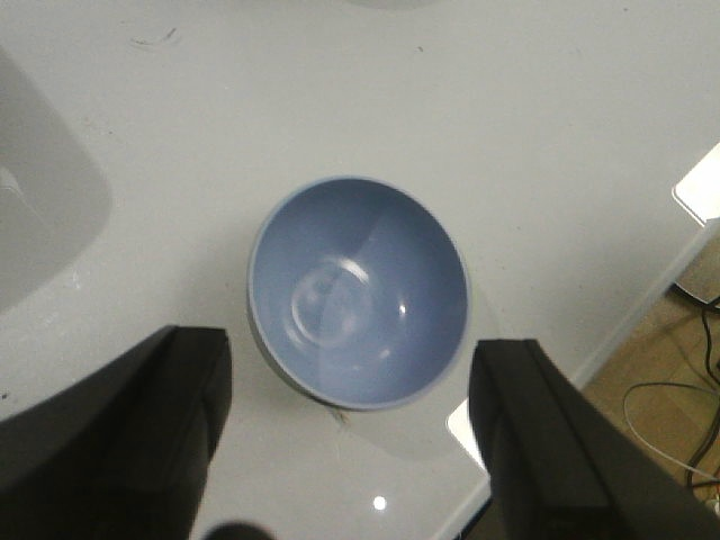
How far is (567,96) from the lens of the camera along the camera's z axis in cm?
45.3

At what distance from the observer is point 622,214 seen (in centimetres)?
42.6

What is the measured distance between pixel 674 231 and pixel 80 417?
450 millimetres

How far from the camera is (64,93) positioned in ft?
1.279

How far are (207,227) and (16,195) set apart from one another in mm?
124

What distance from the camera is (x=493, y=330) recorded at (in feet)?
1.260

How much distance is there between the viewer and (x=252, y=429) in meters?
0.341

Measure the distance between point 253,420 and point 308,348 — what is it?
0.060 m

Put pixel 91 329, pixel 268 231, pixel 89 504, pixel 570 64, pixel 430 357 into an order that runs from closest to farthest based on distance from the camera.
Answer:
pixel 89 504, pixel 268 231, pixel 430 357, pixel 91 329, pixel 570 64

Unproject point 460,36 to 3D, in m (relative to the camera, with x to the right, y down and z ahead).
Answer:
(0.082, -0.171, 0.455)

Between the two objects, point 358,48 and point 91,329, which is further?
point 358,48

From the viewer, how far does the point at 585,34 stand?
474 millimetres

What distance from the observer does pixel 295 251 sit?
34.0cm

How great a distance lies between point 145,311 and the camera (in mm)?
353

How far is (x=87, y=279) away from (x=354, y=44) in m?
0.262

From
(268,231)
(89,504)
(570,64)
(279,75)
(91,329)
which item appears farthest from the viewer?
(570,64)

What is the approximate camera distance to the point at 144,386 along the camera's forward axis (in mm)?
93

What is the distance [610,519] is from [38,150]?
0.405m

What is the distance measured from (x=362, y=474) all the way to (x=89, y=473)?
0.957 ft

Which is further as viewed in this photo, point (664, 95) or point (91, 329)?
point (664, 95)

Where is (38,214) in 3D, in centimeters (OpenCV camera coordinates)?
(-21.0, -2.0, 36.2)

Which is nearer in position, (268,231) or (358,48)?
(268,231)

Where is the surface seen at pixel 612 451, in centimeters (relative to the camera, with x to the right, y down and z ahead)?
(3.6, 3.0, 7.9)
